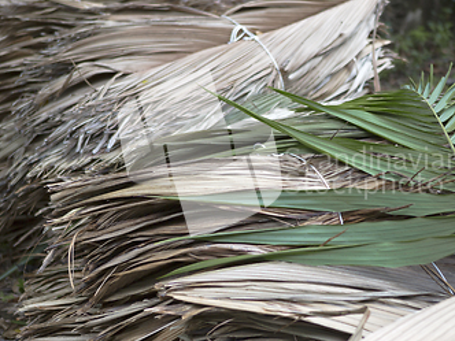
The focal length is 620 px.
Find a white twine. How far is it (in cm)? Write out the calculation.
Location: (251, 36)
Opposite edges: (224, 15), (284, 89)
Apparent span = √((284 - 224)² + (89 - 15)²) = 95 px
Real span ≈ 21.8 cm
Distance from the camera = focal length · real span / apparent span = 620 · 21.8 / 95 = 142.3 cm
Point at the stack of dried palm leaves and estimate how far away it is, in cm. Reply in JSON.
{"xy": [306, 226], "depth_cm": 93.3}
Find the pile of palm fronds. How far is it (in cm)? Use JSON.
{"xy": [147, 67], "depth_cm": 132.5}
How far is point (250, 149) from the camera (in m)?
1.07
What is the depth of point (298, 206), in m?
0.97
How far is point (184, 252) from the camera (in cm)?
94.8
